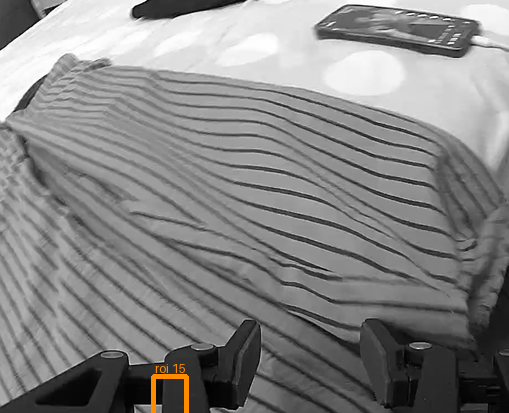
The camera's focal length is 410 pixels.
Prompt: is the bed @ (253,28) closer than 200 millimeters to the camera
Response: No.

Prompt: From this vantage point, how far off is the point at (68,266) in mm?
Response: The point at (68,266) is at a depth of 260 millimeters.

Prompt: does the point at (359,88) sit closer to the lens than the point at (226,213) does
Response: No.

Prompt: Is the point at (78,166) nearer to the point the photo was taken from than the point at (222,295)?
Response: No.

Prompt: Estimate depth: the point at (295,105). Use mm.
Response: The distance between the lens and the point at (295,105) is 294 millimeters.

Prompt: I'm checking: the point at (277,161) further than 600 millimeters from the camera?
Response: No.

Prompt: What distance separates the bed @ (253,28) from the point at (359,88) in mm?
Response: The point at (359,88) lies at a distance from the bed @ (253,28) of about 217 millimeters.

